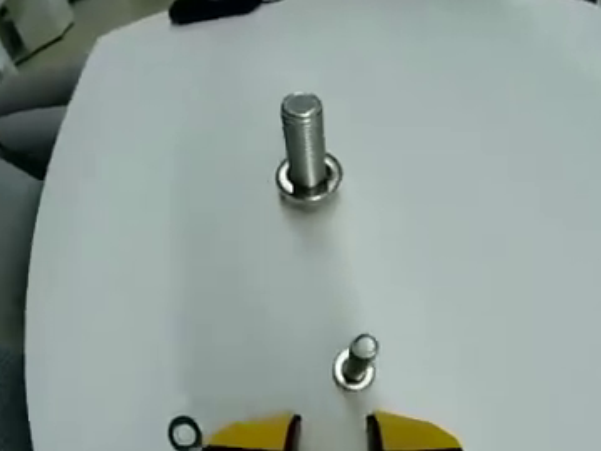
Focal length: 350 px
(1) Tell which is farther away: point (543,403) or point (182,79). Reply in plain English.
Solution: Comparing how far point (543,403) and point (182,79) are from the camera, the farther is point (182,79).
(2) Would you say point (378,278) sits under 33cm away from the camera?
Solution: yes
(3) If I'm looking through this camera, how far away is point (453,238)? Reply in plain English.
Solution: From the lens, point (453,238) is about 18.2cm away.
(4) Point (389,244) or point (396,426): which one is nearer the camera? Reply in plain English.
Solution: From the camera's viewpoint, the closer of point (389,244) and point (396,426) is point (396,426).
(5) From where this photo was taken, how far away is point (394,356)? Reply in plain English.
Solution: From where the picture was taken, point (394,356) is about 15.2cm away.
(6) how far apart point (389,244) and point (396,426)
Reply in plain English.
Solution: distance from point (389,244) to point (396,426) is roughly 10.9cm
